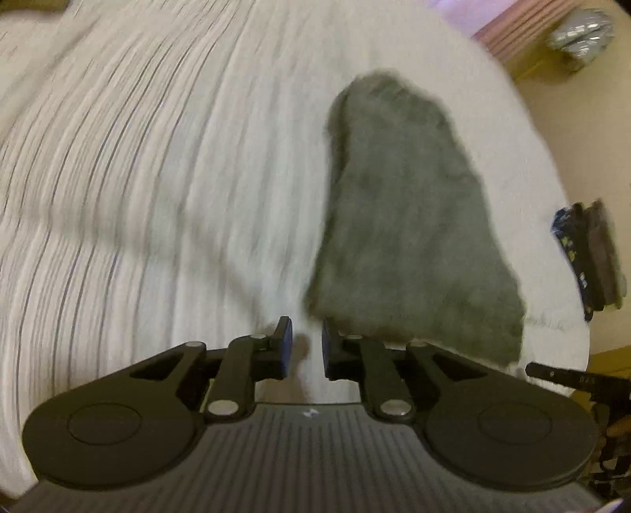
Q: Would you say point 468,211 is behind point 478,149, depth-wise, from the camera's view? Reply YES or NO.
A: NO
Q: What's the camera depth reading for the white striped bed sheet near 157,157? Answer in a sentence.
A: Its depth is about 7.2 inches.
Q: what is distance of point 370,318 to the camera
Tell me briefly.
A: 8.9 inches.
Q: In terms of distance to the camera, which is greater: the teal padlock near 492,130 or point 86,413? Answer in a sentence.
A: I can't see the teal padlock here.
